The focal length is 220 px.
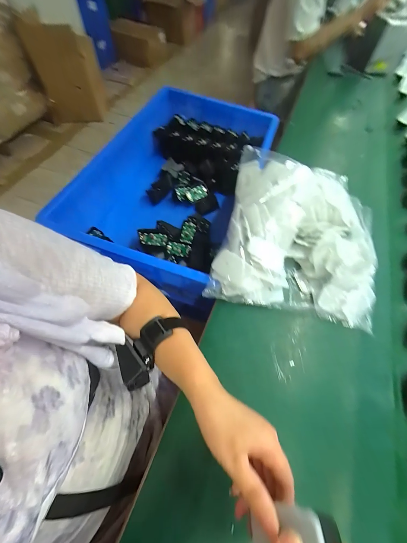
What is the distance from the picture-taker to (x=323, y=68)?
78.3cm

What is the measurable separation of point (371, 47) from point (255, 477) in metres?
1.161

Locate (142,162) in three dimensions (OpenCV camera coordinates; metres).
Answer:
(-0.170, -0.302, 0.605)

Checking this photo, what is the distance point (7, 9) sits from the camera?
102.7 centimetres

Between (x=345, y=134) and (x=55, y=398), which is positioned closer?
(x=55, y=398)

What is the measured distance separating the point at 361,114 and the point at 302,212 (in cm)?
53.4

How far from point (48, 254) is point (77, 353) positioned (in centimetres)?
10.9

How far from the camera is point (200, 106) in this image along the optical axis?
657 millimetres

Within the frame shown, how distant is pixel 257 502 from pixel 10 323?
0.245 m

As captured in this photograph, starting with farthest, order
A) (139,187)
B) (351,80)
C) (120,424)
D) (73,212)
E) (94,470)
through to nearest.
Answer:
(351,80)
(139,187)
(73,212)
(120,424)
(94,470)

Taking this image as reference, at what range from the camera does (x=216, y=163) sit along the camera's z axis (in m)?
0.656

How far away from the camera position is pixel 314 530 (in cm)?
16.0

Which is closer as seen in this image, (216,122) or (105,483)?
(105,483)

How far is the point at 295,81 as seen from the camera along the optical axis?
964 mm

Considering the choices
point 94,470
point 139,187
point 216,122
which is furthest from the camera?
point 216,122

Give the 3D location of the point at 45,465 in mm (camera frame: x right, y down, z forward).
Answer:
(-129, 159, 179)

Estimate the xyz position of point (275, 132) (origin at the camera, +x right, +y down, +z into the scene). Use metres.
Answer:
(0.211, -0.409, 0.642)

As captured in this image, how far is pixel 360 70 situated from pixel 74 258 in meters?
1.108

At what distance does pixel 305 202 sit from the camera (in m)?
0.409

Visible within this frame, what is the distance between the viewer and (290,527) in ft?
0.555

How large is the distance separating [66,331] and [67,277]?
0.052m

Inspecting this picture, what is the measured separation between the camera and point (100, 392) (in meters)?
0.321

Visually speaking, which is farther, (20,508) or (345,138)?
(345,138)
